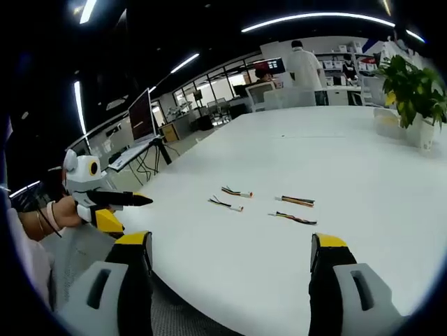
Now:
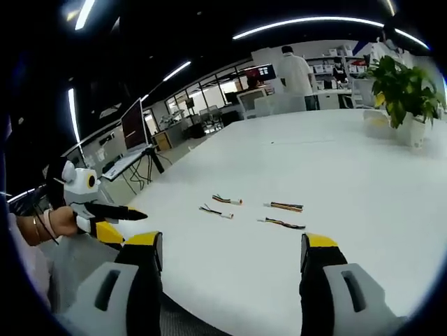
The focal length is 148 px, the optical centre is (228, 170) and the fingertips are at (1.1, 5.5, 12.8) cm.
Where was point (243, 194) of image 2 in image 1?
[253, 187]
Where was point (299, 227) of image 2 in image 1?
[311, 223]
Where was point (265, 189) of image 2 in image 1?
[275, 182]
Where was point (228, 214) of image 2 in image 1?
[238, 207]
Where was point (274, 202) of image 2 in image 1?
[285, 195]
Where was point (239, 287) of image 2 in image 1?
[246, 283]
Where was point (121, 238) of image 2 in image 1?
[121, 227]
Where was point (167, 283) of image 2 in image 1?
[171, 278]
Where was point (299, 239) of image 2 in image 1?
[310, 239]
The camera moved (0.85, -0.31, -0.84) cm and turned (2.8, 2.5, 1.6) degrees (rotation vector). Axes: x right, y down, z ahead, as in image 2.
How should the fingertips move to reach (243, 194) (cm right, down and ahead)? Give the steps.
Match in image 1: (253, 187)
Lens distortion: small
With the camera's turn undone = (253, 187) rotated by (-2.8, -2.5, -1.6) degrees = (247, 194)
Parallax in x = 247 - 243 = 4 px, too small to triangulate
Depth ≈ 36.0 cm
Right of the camera ≈ 3.7 cm
Down from the camera ≈ 6.0 cm
Offset = (right, down, depth) - fingertips = (3.7, 6.0, 36.0) - (1.1, 5.5, 12.8) = (2.6, 0.5, 23.2) cm
Between the fingers? no
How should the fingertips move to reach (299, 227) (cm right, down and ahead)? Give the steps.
Match in image 1: (311, 223)
Lens distortion: too large to triangulate
Depth ≈ 22.3 cm
Right of the camera ≈ 12.5 cm
Down from the camera ≈ 10.0 cm
Offset = (right, down, depth) - fingertips = (12.5, 10.0, 22.3) - (1.1, 5.5, 12.8) = (11.4, 4.5, 9.5) cm
Between the fingers? no
